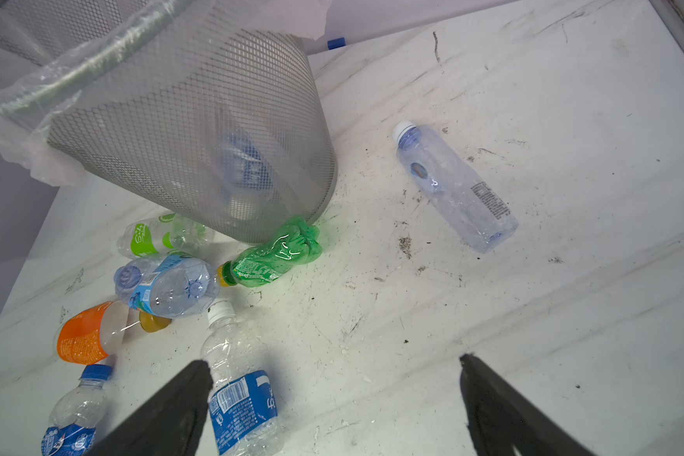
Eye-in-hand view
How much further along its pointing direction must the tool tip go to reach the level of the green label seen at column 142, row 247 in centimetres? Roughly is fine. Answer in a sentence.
The gripper's remaining advance to be level with the green label seen at column 142, row 247 is 27 cm.

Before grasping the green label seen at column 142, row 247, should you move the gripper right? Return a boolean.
False

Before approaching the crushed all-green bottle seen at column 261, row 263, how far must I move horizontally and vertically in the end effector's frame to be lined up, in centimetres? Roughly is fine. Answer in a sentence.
To center the crushed all-green bottle seen at column 261, row 263 on the tool axis, the gripper moves 8 cm to the left and 10 cm down.

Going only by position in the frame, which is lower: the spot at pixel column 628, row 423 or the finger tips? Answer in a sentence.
In the frame, the spot at pixel column 628, row 423 appears lower than the finger tips.

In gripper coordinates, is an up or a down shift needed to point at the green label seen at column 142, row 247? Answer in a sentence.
In the gripper frame, pointing straight at the green label seen at column 142, row 247 requires the gripper to move down.

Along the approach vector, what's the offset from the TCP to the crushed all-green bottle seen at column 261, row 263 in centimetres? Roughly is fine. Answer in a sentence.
Counting only the direction the gripper points, the crushed all-green bottle seen at column 261, row 263 is ahead of the jaw tips by 20 cm.

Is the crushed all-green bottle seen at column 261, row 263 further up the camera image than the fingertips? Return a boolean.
True.

